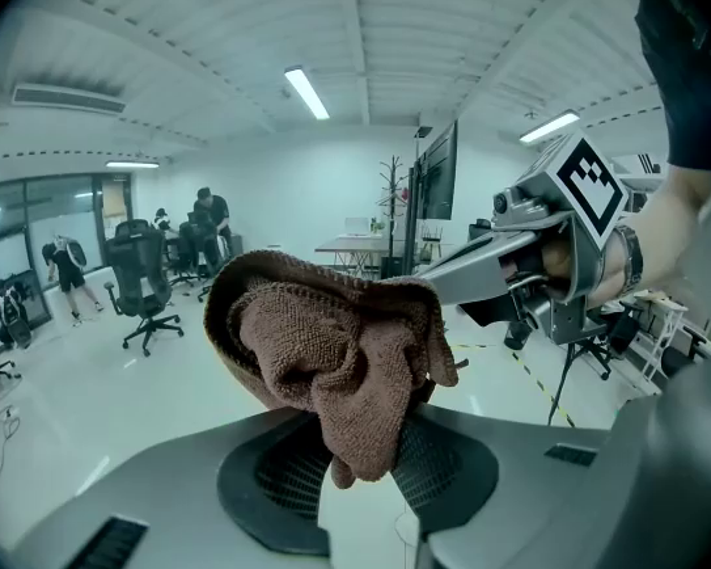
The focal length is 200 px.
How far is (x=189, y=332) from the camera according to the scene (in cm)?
157.0

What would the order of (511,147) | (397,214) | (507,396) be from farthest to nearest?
(511,147) > (397,214) > (507,396)

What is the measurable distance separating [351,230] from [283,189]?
6.093ft

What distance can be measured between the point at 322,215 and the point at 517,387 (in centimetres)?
365.4

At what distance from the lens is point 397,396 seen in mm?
65

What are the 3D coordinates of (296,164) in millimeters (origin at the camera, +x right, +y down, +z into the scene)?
(-1085, -2238, 3296)

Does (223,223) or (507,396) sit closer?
(507,396)

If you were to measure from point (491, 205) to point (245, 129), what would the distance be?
16.081ft

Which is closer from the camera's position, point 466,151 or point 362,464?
point 362,464

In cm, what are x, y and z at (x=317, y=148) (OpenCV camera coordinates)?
(-68.4, -248.1, 319.2)

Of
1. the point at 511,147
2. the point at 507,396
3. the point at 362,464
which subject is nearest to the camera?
the point at 362,464

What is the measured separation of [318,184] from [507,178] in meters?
3.56

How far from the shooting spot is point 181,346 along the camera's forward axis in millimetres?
1351

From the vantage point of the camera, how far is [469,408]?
0.92 meters

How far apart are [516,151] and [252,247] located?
5670 mm

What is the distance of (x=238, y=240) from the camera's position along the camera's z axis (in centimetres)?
373.0

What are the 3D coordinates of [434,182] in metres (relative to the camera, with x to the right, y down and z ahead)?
(0.628, -0.820, 1.438)

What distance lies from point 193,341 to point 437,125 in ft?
15.19

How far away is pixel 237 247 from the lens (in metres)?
3.72

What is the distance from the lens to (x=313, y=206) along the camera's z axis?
3524 mm

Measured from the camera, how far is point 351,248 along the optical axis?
5.211ft

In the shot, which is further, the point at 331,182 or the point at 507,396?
the point at 331,182

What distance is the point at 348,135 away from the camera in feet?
10.16
